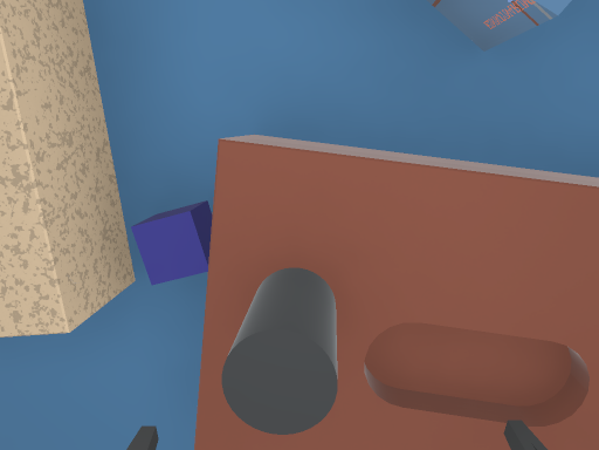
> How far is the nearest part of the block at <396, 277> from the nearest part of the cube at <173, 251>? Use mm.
7
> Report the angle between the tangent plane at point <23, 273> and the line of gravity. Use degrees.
90
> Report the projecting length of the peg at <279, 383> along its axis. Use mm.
35
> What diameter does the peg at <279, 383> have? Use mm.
21
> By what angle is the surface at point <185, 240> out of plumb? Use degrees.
90
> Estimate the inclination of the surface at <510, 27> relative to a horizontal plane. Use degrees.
90
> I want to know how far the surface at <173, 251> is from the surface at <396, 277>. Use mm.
74
